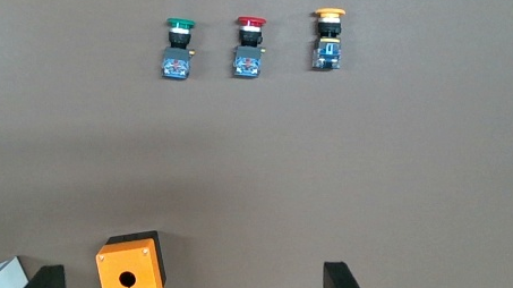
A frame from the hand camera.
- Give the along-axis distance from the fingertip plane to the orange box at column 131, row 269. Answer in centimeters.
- 38.8 centimeters
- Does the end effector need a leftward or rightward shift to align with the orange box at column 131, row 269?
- Left
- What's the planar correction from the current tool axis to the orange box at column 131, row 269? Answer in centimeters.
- Left 10.5 centimeters; down 19.2 centimeters
